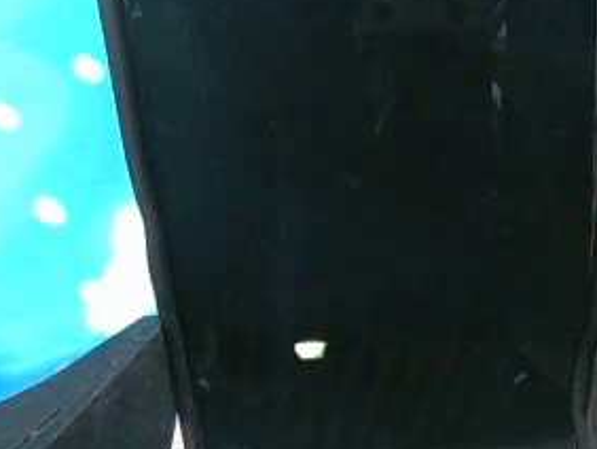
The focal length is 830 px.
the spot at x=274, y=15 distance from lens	118 mm
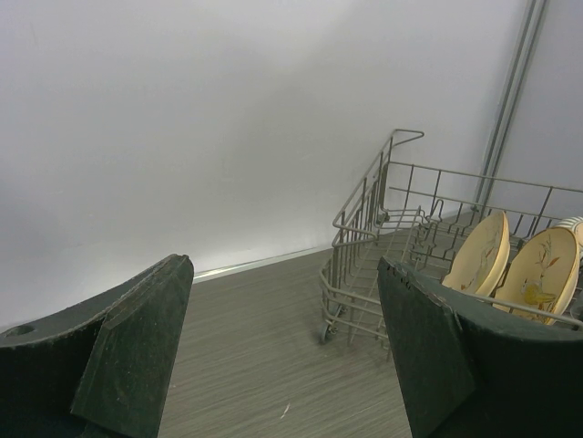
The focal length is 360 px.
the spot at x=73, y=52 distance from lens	516 mm
